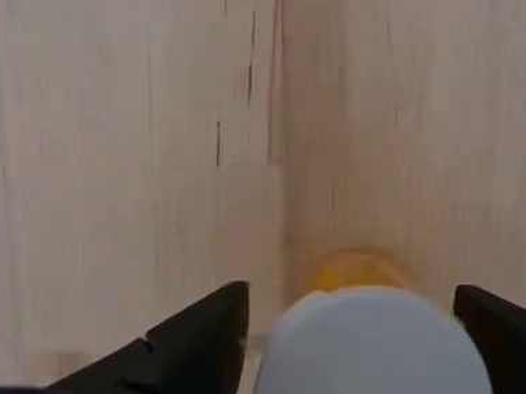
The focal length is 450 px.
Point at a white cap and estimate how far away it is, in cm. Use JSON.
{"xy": [373, 379], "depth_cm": 8.0}
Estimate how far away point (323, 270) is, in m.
0.142
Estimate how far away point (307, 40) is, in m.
0.135
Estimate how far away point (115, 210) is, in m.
0.146
